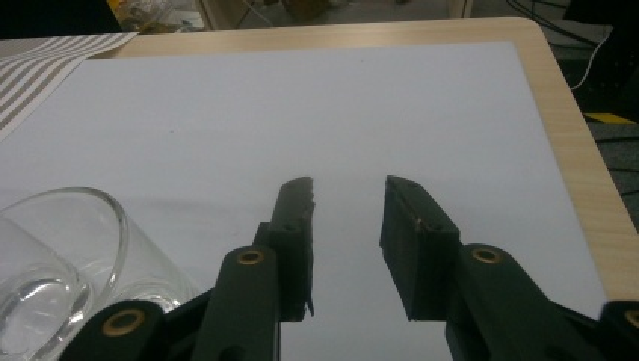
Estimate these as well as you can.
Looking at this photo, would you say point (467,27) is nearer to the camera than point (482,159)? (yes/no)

no

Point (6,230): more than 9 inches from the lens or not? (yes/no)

no

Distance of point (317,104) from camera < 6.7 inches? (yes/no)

no

